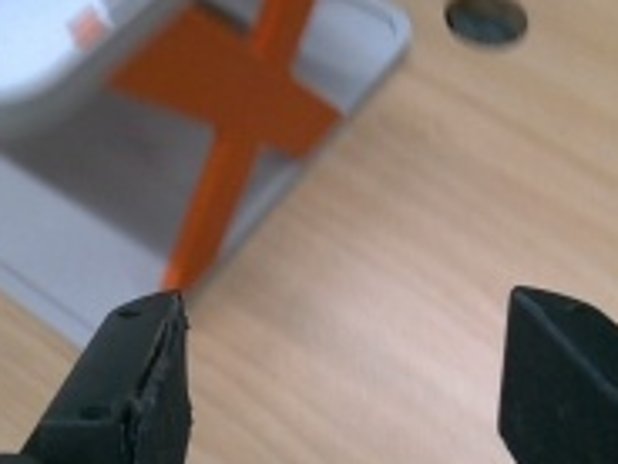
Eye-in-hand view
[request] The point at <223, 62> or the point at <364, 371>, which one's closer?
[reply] Should be the point at <223, 62>.
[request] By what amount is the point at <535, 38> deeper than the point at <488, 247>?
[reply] By about 0.073 metres.
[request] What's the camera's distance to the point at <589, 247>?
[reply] That's 0.363 metres.
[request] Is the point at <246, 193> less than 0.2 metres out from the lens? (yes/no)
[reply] No
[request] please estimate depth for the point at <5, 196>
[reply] Around 0.353 metres.
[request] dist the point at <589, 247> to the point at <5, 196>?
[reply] Roughly 0.287 metres.
